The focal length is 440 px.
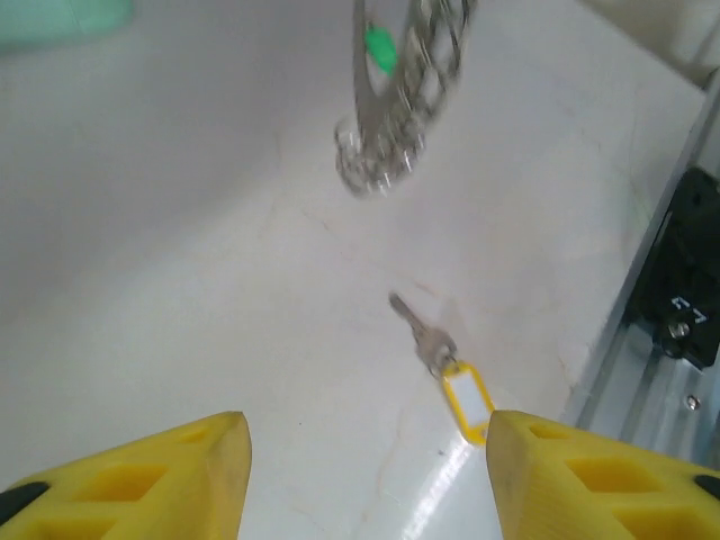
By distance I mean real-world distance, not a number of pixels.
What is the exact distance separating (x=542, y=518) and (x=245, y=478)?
60 millimetres

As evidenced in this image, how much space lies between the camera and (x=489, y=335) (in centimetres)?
28.4

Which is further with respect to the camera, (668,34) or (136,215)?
(668,34)

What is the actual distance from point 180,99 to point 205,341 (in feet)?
0.558

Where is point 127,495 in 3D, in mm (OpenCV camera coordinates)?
(-39, 38, 74)

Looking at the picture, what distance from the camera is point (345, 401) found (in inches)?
9.55

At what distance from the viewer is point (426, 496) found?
0.233 m

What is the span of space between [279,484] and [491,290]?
6.98 inches

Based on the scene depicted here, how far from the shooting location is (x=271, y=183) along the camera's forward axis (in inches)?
11.36

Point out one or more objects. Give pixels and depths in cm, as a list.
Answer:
- table (169,248): 25.3 cm
- yellow key (450,366): 26.7 cm
- black block (686,276): 33.9 cm
- green key (380,47): 36.9 cm

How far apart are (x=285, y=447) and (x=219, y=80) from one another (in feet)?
0.820

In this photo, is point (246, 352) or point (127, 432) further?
point (246, 352)

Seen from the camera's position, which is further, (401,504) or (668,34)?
(668,34)

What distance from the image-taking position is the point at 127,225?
0.252 metres

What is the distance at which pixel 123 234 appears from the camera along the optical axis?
0.818 feet

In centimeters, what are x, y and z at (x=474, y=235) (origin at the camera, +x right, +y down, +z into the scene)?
(8.1, -2.4, 31.4)

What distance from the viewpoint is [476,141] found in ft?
1.167

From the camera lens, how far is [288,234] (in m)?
0.276
